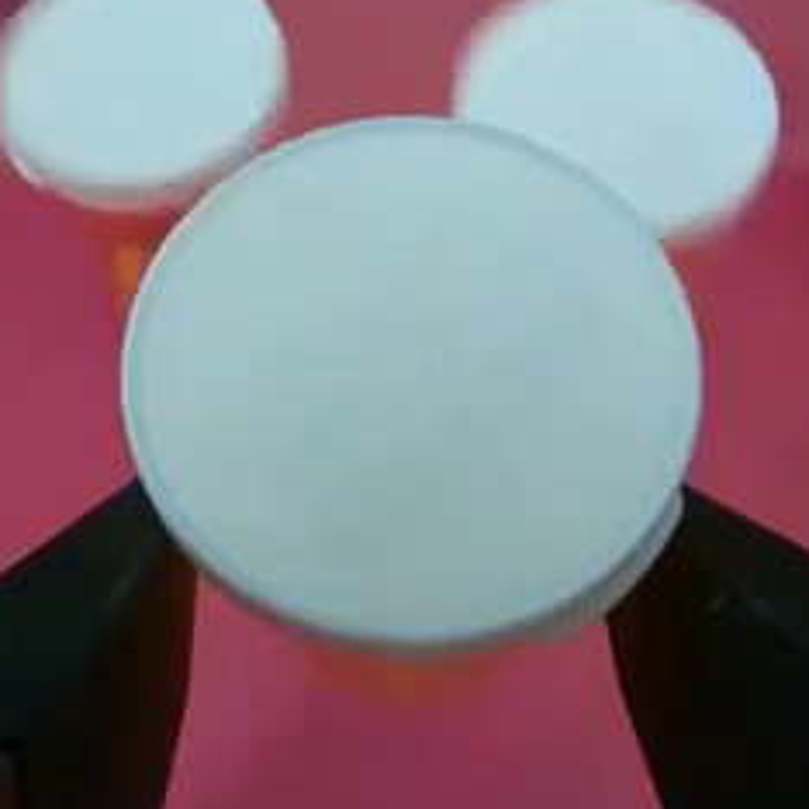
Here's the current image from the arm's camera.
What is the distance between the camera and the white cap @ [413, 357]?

79 mm

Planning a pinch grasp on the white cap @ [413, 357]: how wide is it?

40 mm

